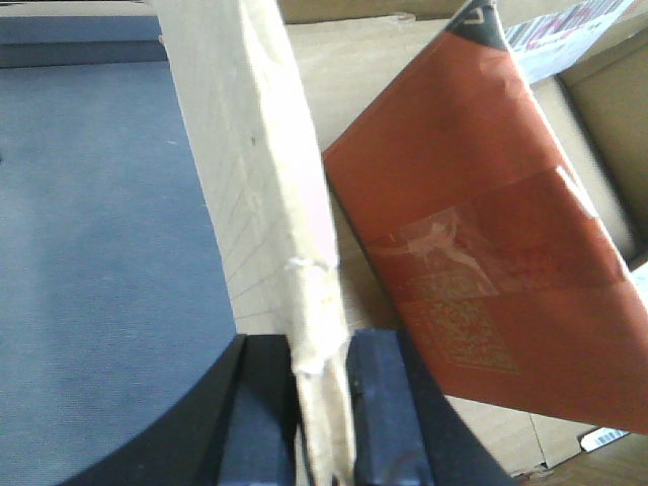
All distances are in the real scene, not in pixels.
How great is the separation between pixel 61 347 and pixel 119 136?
0.280 m

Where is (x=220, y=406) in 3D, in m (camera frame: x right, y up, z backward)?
(-0.014, -0.028, -0.077)

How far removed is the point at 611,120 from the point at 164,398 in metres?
0.436

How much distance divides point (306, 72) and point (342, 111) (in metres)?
0.034

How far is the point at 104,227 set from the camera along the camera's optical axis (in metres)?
0.574

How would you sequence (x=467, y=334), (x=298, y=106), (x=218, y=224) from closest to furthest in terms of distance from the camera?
(x=298, y=106) < (x=218, y=224) < (x=467, y=334)

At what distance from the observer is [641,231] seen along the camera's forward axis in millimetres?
335

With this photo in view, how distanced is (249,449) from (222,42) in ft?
0.259

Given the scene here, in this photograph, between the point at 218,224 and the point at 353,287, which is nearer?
the point at 218,224

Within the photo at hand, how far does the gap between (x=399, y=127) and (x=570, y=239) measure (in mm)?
81

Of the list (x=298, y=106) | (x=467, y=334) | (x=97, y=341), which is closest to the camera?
(x=298, y=106)

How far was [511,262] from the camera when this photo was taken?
6.78 inches

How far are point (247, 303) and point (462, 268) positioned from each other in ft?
0.318

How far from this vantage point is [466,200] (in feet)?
0.594

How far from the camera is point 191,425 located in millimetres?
73

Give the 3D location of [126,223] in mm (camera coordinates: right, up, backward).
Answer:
(-213, -3, -581)

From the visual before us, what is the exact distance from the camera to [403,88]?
18.8 centimetres

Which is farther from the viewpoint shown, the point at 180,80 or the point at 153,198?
the point at 153,198

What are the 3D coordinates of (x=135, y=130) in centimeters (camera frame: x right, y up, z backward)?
(-22.8, 11.9, -65.5)

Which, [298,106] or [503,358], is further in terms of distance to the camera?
[503,358]

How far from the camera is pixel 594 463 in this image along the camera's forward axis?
0.284m

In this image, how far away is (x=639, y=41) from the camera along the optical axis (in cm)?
31.0

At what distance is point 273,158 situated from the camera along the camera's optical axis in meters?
0.090
